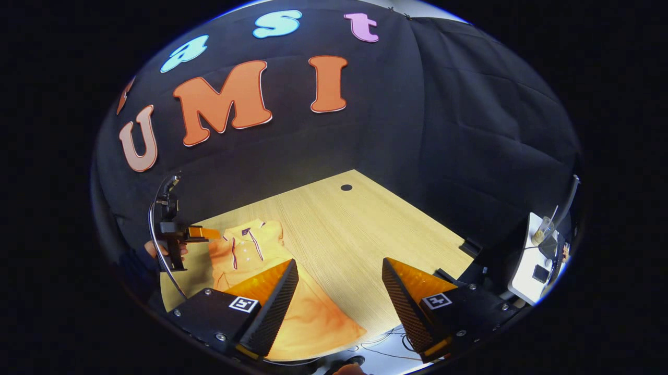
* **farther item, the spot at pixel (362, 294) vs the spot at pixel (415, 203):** spot at pixel (415, 203)
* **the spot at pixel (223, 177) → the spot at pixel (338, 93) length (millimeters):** 608
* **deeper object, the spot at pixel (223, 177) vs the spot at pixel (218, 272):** spot at pixel (223, 177)
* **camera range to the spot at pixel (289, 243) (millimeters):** 498
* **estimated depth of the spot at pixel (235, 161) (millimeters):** 563
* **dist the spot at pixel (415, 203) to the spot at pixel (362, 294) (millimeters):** 809
